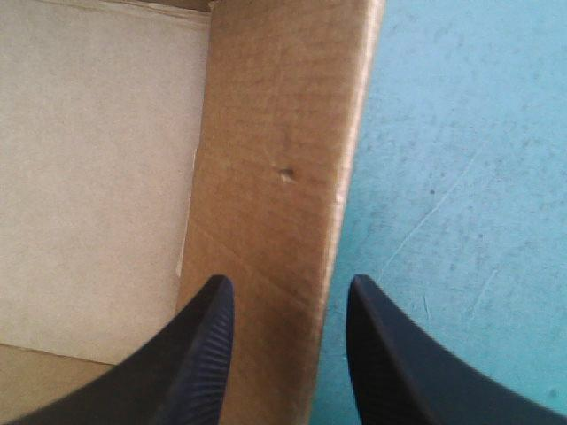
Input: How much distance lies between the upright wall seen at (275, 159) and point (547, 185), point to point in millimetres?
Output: Between the upright wall seen at (275, 159) and point (547, 185), the distance is 149 mm.
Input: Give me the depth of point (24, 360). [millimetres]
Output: The photo places point (24, 360) at a depth of 219 mm.
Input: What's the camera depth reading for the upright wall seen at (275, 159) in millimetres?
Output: The estimated depth of the upright wall seen at (275, 159) from the camera is 130 mm.
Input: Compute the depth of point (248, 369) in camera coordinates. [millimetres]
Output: Looking through the camera, point (248, 369) is about 136 mm away.
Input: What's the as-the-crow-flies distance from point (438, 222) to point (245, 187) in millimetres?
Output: The distance of point (438, 222) from point (245, 187) is about 109 mm.
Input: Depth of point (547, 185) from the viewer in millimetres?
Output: Point (547, 185) sits 208 mm from the camera.
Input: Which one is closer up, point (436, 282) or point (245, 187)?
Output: Between point (436, 282) and point (245, 187), the one closer to the camera is point (245, 187).
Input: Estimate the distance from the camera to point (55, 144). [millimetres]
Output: The camera's distance to point (55, 144) comes out to 216 mm.
